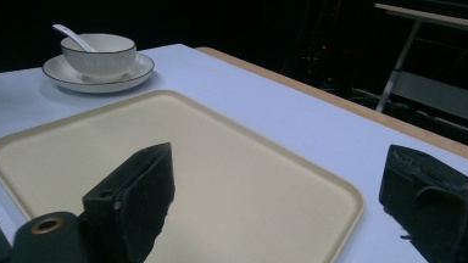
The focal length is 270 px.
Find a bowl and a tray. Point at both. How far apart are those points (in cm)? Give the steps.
Bowl: pixel (102, 65), depth ≈ 43.5 cm
Tray: pixel (265, 214), depth ≈ 28.0 cm
Offset across the image ≈ 33.1 cm
Depth offset = 43.5 - 28.0 = 15.5 cm
Straight-line distance = √(offset across the image² + depth offset²) = √(33.1² + 15.5²) = 36.5 cm
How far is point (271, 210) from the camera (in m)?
0.29
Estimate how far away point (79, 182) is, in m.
0.28
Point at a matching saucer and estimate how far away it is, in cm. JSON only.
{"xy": [67, 78], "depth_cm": 45.6}
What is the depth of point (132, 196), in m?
0.07
